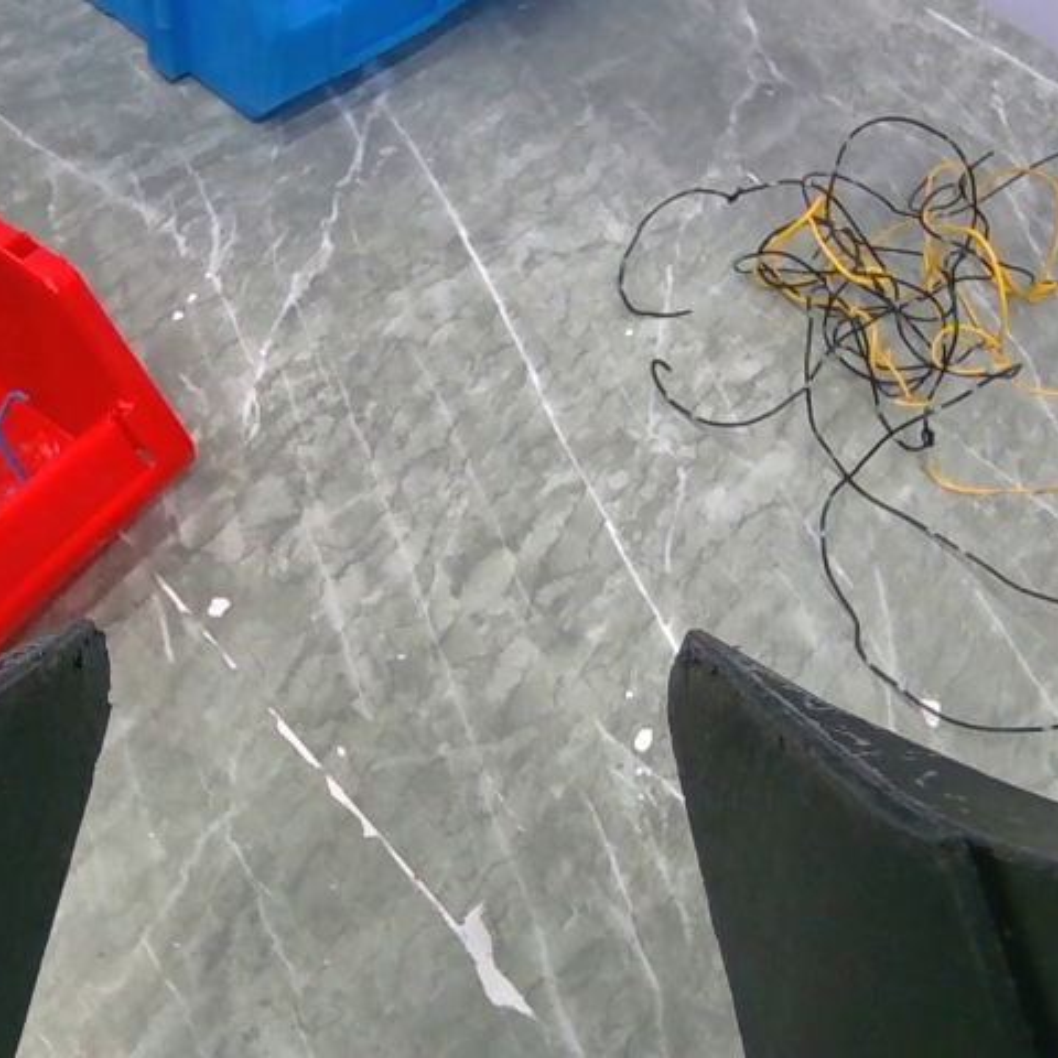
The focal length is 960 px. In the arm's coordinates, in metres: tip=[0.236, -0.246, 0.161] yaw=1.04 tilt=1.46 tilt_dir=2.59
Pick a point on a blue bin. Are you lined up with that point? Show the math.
Blue bin: pixel (263, 49)
Going straight down, the gripper lands at: (324, 868)
Offset right in the picture ≈ -0.047 m
Offset up in the picture ≈ 0.291 m
Picture right, in the arm's axes = (cos(yaw), sin(yaw)) = (cos(1.04), sin(1.04)) = (0.506, 0.862)
Picture up, in the arm's axes = (-sin(yaw), cos(yaw)) = (-0.862, 0.506)
Move = offset right · picture right + offset up · picture up = -0.047 · (0.506, 0.862) + 0.291 · (-0.862, 0.506) = (-0.275, 0.107) m
New position = tip + move = (0.236, -0.246) + (-0.275, 0.107) = (-0.039, -0.139) m
Distance to move = √((-0.275)² + 0.107²) = 0.295 m
Lined up (within 0.02 m)? 0.295 ≥ 0.02, so no
